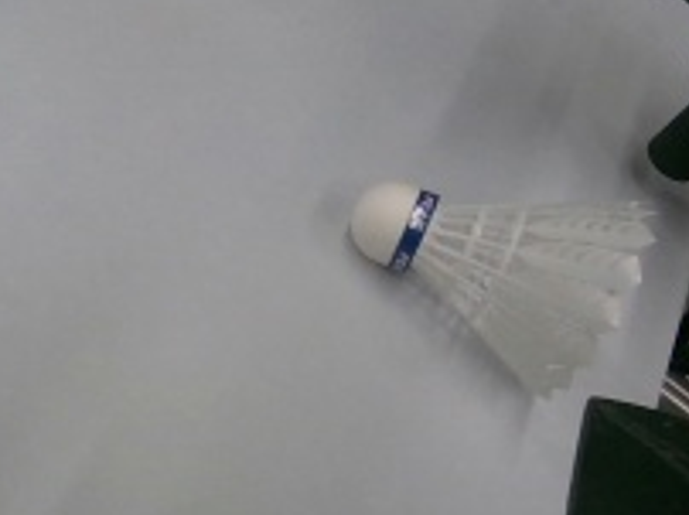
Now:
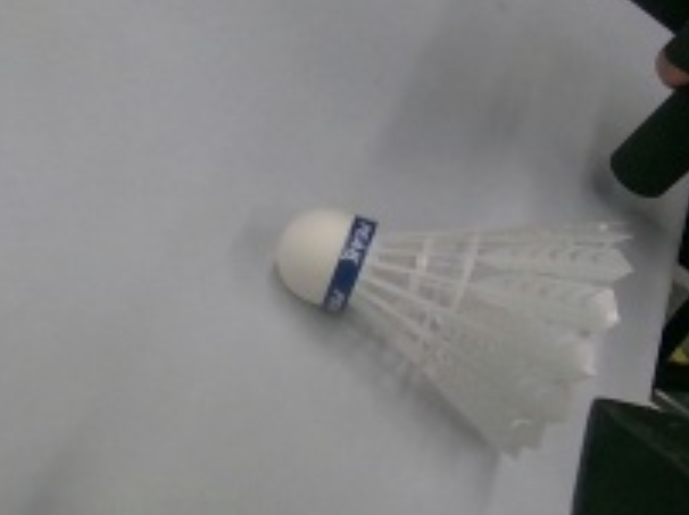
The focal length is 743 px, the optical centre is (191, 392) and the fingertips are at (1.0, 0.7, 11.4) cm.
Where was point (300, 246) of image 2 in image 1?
[371, 214]
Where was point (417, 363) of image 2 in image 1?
[467, 317]
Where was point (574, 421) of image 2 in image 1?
[597, 370]
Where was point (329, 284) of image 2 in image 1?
[396, 248]
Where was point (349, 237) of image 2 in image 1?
[415, 207]
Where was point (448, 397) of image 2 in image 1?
[492, 346]
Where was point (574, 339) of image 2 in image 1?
[603, 297]
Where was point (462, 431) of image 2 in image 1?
[502, 376]
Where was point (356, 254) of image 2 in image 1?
[421, 222]
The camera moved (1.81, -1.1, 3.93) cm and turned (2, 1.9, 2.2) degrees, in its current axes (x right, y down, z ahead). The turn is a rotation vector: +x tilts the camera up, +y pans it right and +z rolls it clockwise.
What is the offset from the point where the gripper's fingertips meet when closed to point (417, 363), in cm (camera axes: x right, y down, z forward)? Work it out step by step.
Match in image 1: (467, 317)
Lens distortion: small
With the camera's turn undone = (467, 317) rotated by (-2, -1.9, -2.2) degrees = (436, 334)
Parallax in y = 334 - 363 = -29 px
Pixels from centre = 334 - 392 = -58 px
Depth = (focal length * move down - pixels from centre * move ahead) / parallax = (743 * (-1.1) - (-58) * 3.93) / (-29) = (-817.3 - (-227.94)) / (-29) = -589.36 / (-29) = 20.3 cm
Right of the camera = (x - centre x) * depth / focal length = (417 - 191) * 20.3 / 743 = 6.2 cm
Down from the camera = (y - centre y) * depth / focal length = (363 - 392) * 20.3 / 743 = -0.8 cm
From the fingertips = (right, down, depth) - fingertips = (6.2, -0.8, 20.3) - (1.0, 0.7, 11.4) = (5.2, -1.5, 8.9) cm
Is that point where the fingertips would close? no
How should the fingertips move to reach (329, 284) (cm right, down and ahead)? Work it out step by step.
Match in image 1: (396, 248)
Lens distortion: small
With the camera's turn undone = (396, 248) rotated by (-2, -1.9, -2.2) degrees = (363, 269)
Parallax in x = 363 - 329 = 34 px
Pixels from centre = 363 - 191 = 172 px
Depth = (focal length * move right - pixels from centre * move ahead) / parallax = (743 * 1.81 - 172 * 3.93) / 34 = (1344.83 - 675.96) / 34 = 668.87 / 34 = 19.7 cm
Right of the camera = (x - centre x) * depth / focal length = (329 - 191) * 19.7 / 743 = 3.7 cm
Down from the camera = (y - centre y) * depth / focal length = (284 - 392) * 19.7 / 743 = -2.9 cm
From the fingertips = (right, down, depth) - fingertips = (3.7, -2.9, 19.7) - (1.0, 0.7, 11.4) = (2.7, -3.6, 8.3) cm
Is that point where the fingertips would close? no
